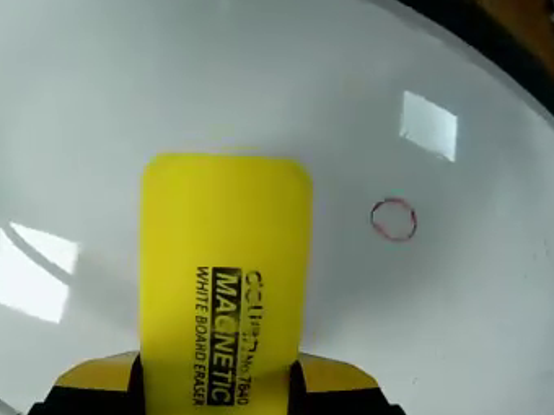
Q1. Report the depth value at the eraser at (224,310).
Options: 0.14 m | 0.09 m
A1. 0.09 m

Q2. how far away is the point at (289,243) from the camera in this shot
Options: 0.21 m | 0.47 m | 1.01 m | 0.10 m
A2. 0.10 m

Q3. depth from camera for the point at (501,173)
Options: 0.12 m | 0.17 m | 0.08 m | 0.23 m
A3. 0.23 m

Q4. Would you say the point at (175,26) or the point at (347,49) is farther from the camera?
Options: the point at (175,26) | the point at (347,49)
A4. the point at (347,49)

Q5. How much is the distance from the point at (175,26) to the eraser at (224,310)?
Options: 0.08 m | 0.34 m | 0.16 m
A5. 0.16 m

Q6. As seen in the photo, which lies farther from the camera: the point at (204,375) or the point at (31,329)?
Options: the point at (31,329) | the point at (204,375)
A6. the point at (31,329)

Q7. Estimate the distance between the camera and the point at (230,65).
Options: 0.18 m | 0.32 m
A7. 0.18 m

